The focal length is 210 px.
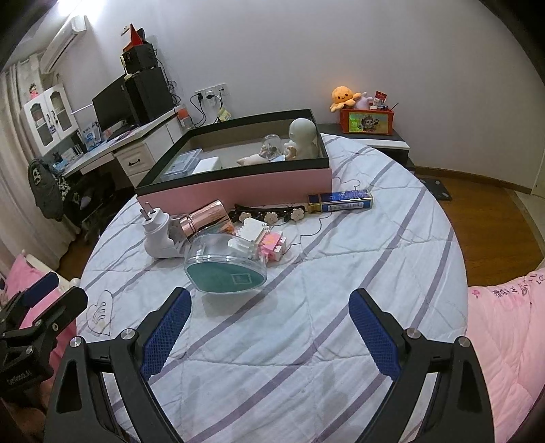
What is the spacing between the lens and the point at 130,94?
35.67 inches

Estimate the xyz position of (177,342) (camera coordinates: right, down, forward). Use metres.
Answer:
(-0.083, 0.099, 0.161)

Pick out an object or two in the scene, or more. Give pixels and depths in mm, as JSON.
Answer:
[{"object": "dark flower hair clip", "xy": [269, 215], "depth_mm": 242}, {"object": "table", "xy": [358, 273], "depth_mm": 179}, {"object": "copper cylinder", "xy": [208, 218], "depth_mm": 218}, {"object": "white plug adapter", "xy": [158, 237], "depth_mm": 212}, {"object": "teal lid", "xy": [227, 269], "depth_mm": 167}]

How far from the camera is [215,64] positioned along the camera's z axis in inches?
41.22

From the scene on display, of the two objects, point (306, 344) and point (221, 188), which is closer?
point (306, 344)

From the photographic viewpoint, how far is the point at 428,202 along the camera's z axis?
8.60 inches

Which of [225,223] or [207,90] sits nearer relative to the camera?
[225,223]

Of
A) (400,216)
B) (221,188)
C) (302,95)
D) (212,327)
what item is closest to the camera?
(212,327)

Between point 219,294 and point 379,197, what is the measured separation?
0.728 feet

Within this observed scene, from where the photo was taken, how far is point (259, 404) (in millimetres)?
117

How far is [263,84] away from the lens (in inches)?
44.72

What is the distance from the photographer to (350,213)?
233 millimetres

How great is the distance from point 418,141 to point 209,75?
159.0 centimetres

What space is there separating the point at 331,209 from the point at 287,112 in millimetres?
266

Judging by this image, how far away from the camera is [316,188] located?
246 mm

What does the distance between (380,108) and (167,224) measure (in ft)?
4.448

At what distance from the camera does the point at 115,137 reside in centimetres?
120.1

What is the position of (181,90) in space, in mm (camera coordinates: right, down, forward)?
(-648, -1061, 1196)
